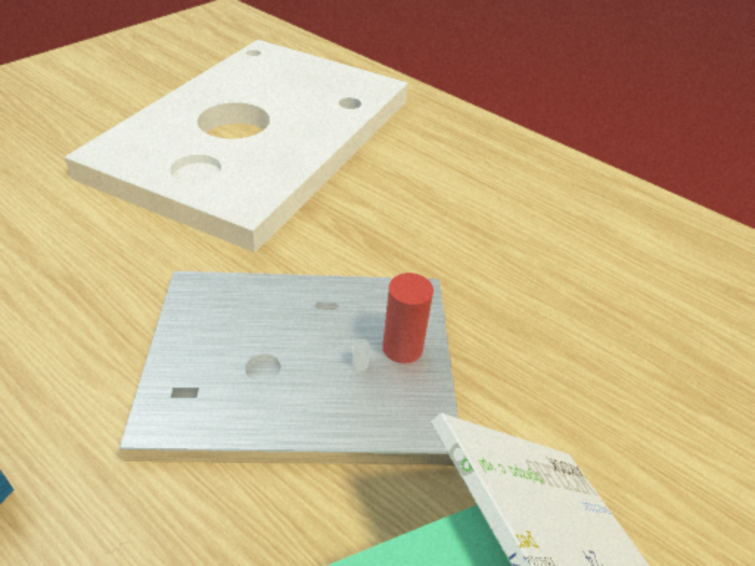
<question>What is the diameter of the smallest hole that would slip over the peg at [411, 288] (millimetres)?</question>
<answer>About 18 mm.</answer>
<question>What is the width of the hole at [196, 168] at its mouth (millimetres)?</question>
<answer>About 28 mm.</answer>
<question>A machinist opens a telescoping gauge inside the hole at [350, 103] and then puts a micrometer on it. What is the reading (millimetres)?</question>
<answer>About 16 mm.</answer>
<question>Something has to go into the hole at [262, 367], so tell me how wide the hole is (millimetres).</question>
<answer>About 15 mm.</answer>
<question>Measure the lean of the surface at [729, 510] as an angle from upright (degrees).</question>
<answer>About 90 degrees.</answer>
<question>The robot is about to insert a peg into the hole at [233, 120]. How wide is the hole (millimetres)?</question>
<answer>About 45 mm.</answer>
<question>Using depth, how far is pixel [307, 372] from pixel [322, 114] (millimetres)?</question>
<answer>About 205 mm.</answer>
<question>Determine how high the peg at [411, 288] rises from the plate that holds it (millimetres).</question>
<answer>About 37 mm.</answer>
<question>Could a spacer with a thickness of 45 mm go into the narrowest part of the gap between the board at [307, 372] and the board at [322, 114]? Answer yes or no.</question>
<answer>No.</answer>
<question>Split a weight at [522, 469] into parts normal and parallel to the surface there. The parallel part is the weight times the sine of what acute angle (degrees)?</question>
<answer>About 44 degrees.</answer>
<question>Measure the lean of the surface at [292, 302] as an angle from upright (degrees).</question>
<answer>About 90 degrees.</answer>
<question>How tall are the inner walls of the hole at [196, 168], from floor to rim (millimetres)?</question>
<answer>About 6 mm.</answer>
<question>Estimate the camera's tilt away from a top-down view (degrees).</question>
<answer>About 46 degrees.</answer>
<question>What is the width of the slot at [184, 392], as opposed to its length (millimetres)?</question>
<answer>About 5 mm.</answer>
